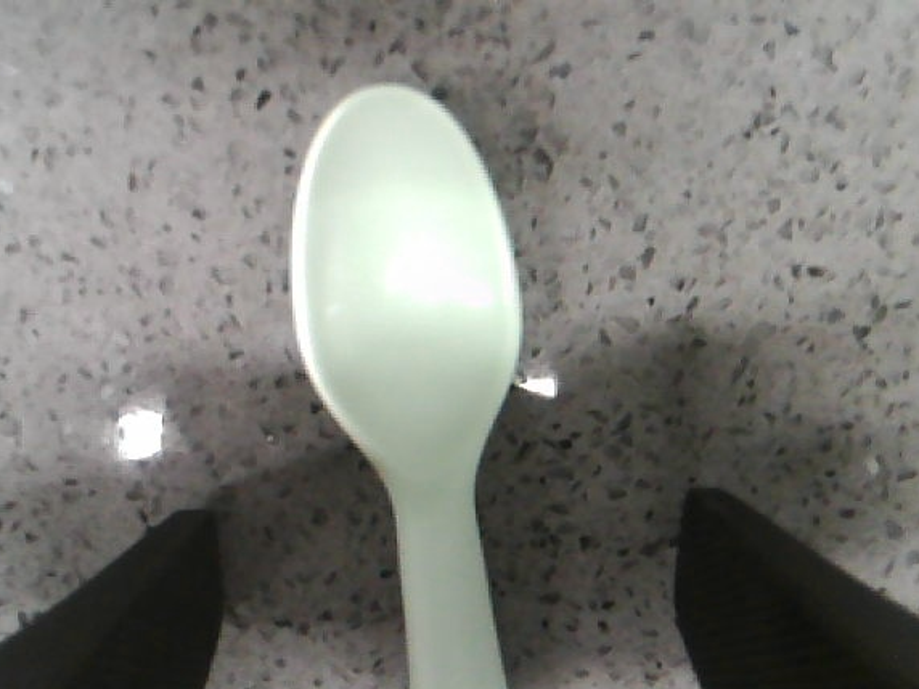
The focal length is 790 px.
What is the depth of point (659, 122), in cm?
12.1
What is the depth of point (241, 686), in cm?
12.8
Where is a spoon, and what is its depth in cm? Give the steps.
Location: (404, 272)
Endpoints: (404, 87), (406, 646)
Apparent span = √((406 − 404)² + (646 − 87)²) = 559 px
Actual span ≈ 8.2 cm
Depth = focal length × actual span / apparent span = 790 × 8.2 / 559 = 11.6 cm
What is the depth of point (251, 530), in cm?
12.5
